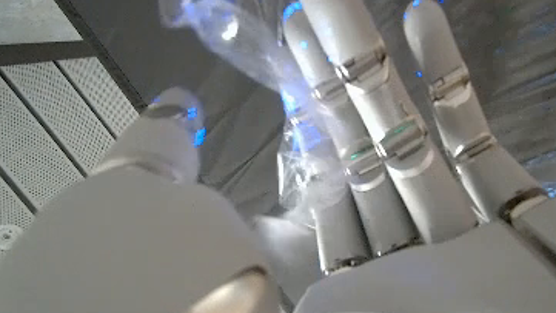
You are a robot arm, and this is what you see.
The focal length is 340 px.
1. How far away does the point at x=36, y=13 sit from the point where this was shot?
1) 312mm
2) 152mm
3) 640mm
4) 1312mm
4
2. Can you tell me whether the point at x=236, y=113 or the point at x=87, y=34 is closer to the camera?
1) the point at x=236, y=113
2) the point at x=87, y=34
1
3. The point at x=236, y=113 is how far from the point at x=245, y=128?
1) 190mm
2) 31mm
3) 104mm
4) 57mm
2
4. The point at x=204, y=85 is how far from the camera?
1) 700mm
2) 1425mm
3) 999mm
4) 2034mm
1
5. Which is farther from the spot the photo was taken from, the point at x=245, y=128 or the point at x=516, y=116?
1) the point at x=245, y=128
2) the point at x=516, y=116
1
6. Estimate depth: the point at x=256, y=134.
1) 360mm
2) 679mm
2
